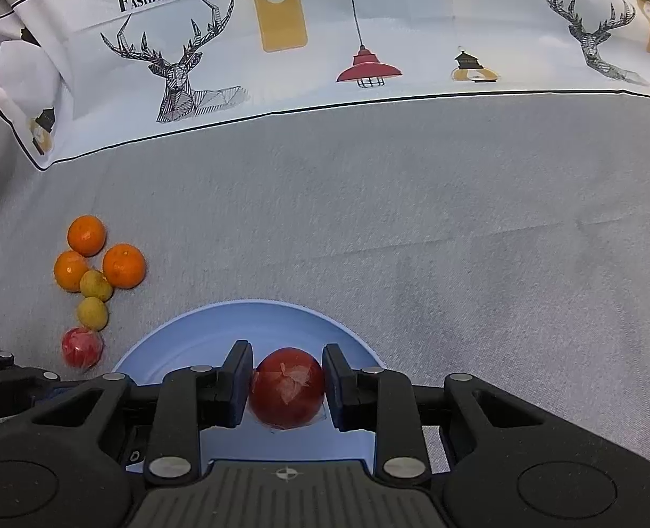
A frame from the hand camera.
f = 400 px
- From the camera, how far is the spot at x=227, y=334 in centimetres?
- roughly 26.1 centimetres
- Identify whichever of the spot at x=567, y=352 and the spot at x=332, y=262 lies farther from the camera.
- the spot at x=332, y=262
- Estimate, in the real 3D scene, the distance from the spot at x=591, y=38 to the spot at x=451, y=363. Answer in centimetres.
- roughly 55.9 centimetres
